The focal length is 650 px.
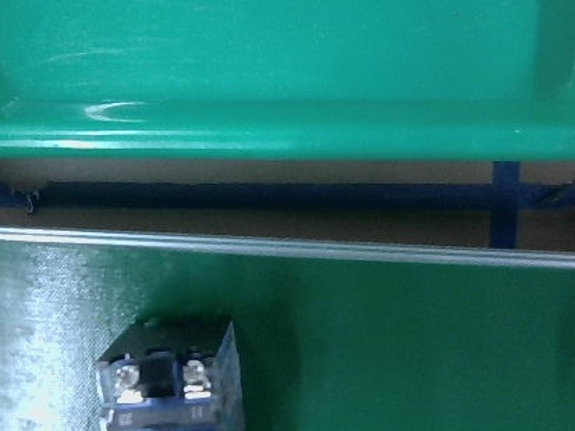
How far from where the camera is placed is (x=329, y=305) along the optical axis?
0.588 ft

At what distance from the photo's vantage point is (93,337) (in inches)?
7.15

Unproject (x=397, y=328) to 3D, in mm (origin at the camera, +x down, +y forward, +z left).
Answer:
(32, 179, -30)

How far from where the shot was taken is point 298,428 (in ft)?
0.601

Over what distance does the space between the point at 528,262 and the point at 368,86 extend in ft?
0.300

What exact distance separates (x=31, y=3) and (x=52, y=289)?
11.6 centimetres

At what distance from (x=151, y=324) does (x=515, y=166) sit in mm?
148

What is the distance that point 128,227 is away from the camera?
248mm

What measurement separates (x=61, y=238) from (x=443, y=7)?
152mm

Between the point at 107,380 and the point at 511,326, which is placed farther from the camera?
the point at 511,326

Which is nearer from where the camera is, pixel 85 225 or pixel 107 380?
pixel 107 380

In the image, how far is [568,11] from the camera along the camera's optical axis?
0.231 m

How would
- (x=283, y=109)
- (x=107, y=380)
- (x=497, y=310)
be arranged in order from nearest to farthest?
(x=107, y=380)
(x=497, y=310)
(x=283, y=109)

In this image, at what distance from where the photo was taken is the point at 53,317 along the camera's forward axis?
0.595 feet

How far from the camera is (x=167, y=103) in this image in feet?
0.784

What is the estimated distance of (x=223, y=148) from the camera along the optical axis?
0.216m

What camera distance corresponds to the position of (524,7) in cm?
23.2

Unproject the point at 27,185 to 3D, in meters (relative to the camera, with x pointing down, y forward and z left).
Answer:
(-0.011, 0.246, 0.100)

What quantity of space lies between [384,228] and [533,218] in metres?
0.056

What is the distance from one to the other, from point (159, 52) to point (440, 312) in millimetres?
137

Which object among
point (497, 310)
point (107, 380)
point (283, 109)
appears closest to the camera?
point (107, 380)

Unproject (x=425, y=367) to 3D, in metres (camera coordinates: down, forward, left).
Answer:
(0.043, 0.180, -0.039)
